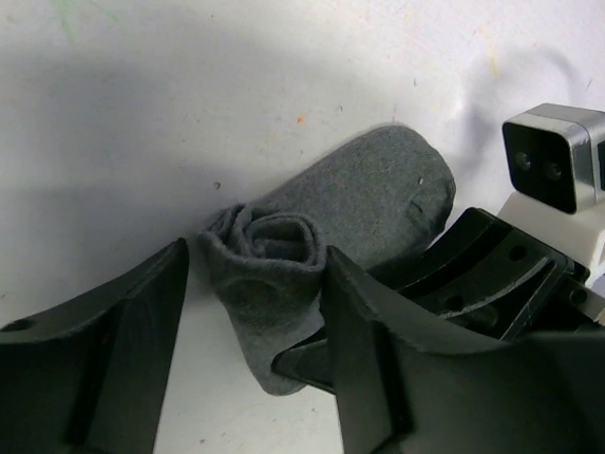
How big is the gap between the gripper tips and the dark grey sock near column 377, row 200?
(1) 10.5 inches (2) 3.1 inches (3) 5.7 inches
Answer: 2
